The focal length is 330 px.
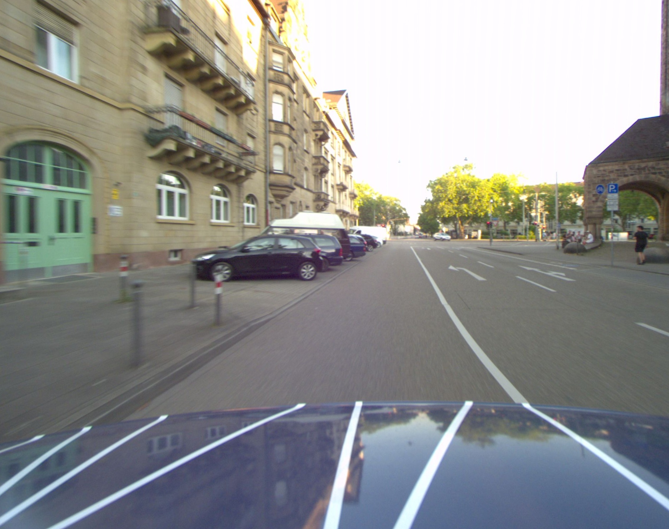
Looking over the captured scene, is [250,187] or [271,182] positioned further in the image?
[271,182]

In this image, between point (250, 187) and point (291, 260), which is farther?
point (250, 187)

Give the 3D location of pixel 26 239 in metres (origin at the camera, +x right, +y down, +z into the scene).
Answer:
(-7.84, -0.69, 8.97)

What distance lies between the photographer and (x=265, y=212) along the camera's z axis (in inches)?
862

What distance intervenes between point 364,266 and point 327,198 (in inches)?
771

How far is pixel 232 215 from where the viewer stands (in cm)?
1731

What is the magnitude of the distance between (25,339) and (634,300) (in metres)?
11.5

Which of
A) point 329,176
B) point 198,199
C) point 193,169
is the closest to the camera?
point 193,169

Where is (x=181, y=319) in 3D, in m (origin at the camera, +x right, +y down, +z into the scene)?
(-2.77, 0.98, 6.28)

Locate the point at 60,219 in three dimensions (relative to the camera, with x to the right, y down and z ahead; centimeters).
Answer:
(-857, -147, 1087)

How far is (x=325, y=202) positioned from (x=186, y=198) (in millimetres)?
20645

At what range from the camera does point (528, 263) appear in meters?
16.0

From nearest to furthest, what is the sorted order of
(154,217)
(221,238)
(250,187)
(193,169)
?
(154,217) → (193,169) → (221,238) → (250,187)

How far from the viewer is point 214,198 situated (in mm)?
15997

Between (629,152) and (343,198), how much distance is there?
1313 inches

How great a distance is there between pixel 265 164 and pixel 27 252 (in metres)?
14.6

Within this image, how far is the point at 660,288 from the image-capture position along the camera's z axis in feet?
27.7

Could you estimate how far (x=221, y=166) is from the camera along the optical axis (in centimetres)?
1428

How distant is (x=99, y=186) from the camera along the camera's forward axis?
10.4 metres

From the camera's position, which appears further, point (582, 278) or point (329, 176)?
point (329, 176)

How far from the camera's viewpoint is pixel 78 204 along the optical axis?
1019 cm

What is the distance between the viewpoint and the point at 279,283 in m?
10.9

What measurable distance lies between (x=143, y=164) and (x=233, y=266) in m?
5.25
